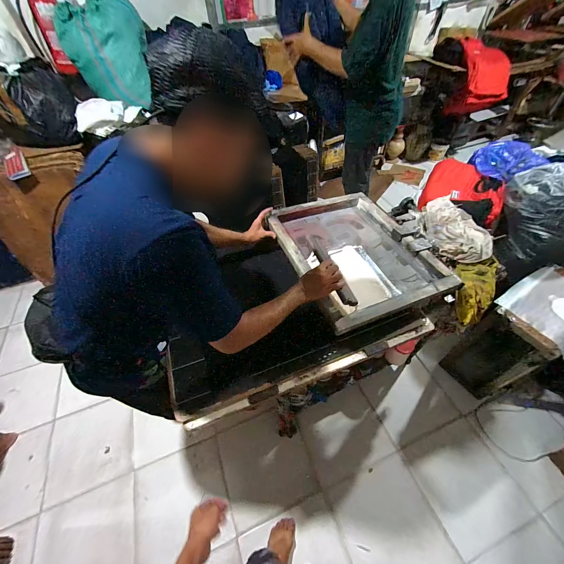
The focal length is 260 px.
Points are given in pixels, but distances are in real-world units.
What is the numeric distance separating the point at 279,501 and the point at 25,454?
134.9 centimetres

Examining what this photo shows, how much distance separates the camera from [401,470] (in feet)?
3.88

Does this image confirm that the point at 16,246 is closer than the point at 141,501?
No

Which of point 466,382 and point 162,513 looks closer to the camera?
point 162,513

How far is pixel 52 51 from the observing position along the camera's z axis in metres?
1.74

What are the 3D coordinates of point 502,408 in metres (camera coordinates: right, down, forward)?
(1.180, 0.676, 1.376)

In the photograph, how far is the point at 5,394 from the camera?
5.242 ft

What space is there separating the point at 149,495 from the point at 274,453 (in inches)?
24.27

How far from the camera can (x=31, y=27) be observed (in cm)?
164.2

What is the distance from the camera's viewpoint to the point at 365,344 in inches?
30.84

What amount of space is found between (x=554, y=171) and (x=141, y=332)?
1957mm

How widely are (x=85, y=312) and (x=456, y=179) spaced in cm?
190.0

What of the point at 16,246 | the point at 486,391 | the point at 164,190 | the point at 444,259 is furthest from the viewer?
the point at 16,246

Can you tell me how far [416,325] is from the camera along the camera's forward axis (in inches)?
32.37

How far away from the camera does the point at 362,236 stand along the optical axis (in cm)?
105.5

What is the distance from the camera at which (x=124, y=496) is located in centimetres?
122.2

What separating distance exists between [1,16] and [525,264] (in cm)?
337.1

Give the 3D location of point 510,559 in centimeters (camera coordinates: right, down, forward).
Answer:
(90.2, 109.8, 101.6)

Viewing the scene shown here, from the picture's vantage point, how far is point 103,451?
129.8 centimetres

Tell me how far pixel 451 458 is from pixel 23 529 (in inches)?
79.47

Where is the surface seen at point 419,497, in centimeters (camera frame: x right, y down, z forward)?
(60.2, 94.0, 112.1)

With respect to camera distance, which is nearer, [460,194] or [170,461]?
[170,461]

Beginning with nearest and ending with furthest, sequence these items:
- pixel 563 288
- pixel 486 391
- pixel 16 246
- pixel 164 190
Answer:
pixel 164 190 < pixel 563 288 < pixel 486 391 < pixel 16 246
